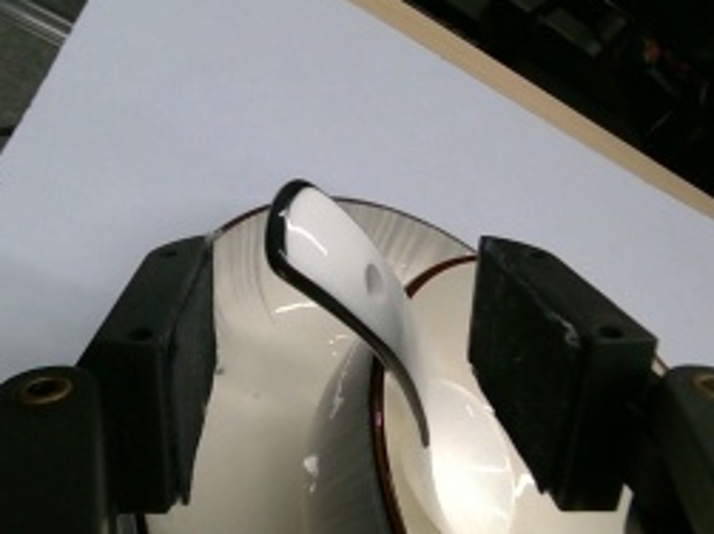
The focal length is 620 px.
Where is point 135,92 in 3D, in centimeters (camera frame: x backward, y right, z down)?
(-22.8, -8.4, -6.6)

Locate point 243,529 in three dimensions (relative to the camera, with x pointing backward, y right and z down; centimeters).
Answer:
(-15.4, -2.9, 6.7)

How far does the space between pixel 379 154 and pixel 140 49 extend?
0.12 m

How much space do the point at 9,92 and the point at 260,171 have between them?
97.3cm

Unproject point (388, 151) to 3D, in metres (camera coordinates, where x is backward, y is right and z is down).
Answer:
(-0.305, 0.014, -0.056)

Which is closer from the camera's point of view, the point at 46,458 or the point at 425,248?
the point at 46,458

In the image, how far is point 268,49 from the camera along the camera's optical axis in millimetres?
297

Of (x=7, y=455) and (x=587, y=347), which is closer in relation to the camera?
(x=7, y=455)

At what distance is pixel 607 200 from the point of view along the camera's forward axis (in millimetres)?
431

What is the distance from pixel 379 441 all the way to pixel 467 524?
2.33 inches

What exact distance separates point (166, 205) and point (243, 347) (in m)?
0.06

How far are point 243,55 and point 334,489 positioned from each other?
22.3 cm

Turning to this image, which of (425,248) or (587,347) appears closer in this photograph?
(587,347)

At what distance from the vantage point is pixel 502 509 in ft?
0.52

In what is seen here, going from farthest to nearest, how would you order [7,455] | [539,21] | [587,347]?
1. [539,21]
2. [587,347]
3. [7,455]

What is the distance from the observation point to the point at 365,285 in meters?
0.09

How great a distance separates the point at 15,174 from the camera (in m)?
0.18

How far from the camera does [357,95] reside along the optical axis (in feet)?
1.05

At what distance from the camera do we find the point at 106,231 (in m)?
0.19

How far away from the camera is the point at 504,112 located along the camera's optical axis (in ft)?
1.37

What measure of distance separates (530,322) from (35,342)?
0.13 metres

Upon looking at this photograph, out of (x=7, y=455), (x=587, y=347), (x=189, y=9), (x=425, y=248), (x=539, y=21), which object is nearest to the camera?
(x=7, y=455)

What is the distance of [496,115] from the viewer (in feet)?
1.34
